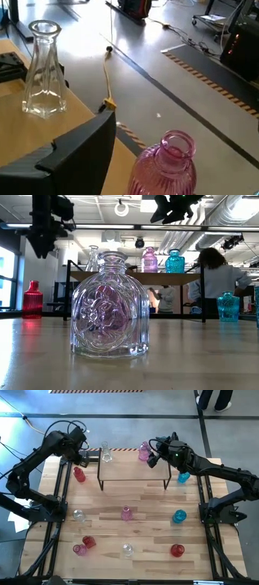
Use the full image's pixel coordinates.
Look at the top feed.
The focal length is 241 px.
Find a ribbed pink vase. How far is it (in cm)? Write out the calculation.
Pixel: (162, 168)
Opposite edges: (132, 171), (195, 171)
Size in pixels = 195 - 132 = 63 px
True size: about 5.7 cm
Distance from the camera = focal length * true size / size in pixels = 241 * 5.7 / 63 = 21.8 cm
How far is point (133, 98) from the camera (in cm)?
195.3
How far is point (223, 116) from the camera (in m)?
2.085
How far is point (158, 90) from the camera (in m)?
2.132
